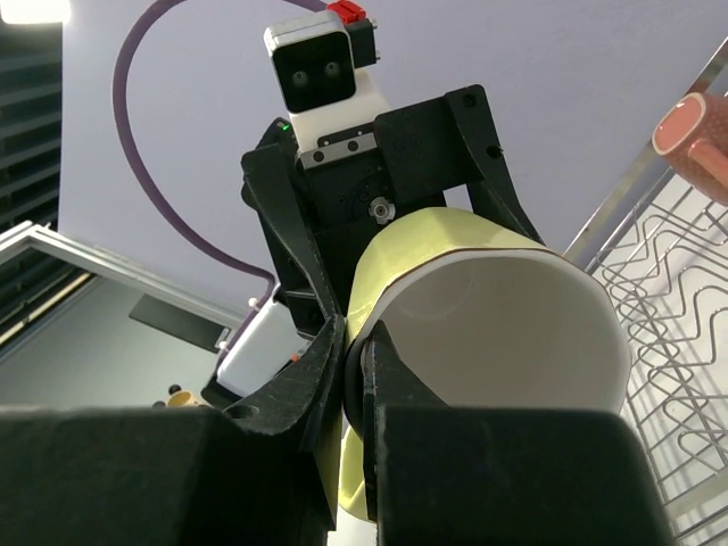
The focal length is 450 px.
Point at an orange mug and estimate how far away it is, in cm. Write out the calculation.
Position in the image: (691, 135)
Opposite edges: (689, 93), (689, 182)
Size in the image = 182 - 93 = 89 px
Actual size ≈ 7.1 cm
Distance = focal length * actual size / size in the image = 450 * 7.1 / 89 = 35.9 cm
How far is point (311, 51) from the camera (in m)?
0.224
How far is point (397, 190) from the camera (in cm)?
24.0
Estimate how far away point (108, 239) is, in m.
0.837
